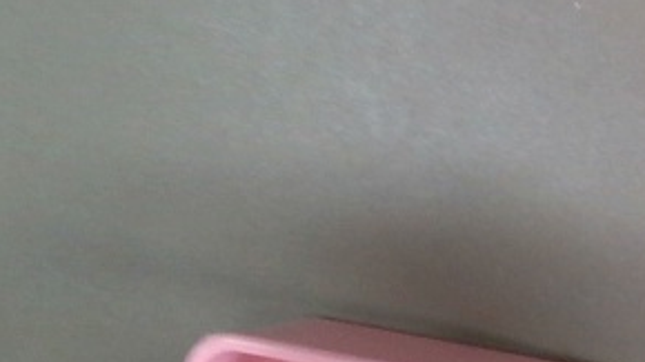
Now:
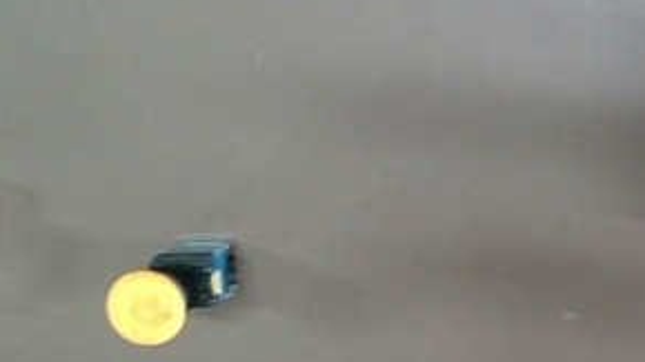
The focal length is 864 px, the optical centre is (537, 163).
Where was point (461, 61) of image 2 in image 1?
out of view
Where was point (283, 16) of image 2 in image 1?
out of view
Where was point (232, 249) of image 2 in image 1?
out of view
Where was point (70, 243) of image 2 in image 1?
out of view
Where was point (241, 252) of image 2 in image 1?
out of view
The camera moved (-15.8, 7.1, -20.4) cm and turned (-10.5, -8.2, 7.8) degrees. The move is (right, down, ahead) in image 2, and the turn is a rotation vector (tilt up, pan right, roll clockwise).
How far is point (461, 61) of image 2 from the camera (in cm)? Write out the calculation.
Same point in image 1: out of view, so can't triangulate
Depth by eye ≈ 47.6 cm
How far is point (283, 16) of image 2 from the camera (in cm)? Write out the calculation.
Same point in image 1: out of view, so can't triangulate
Depth by eye ≈ 47.6 cm
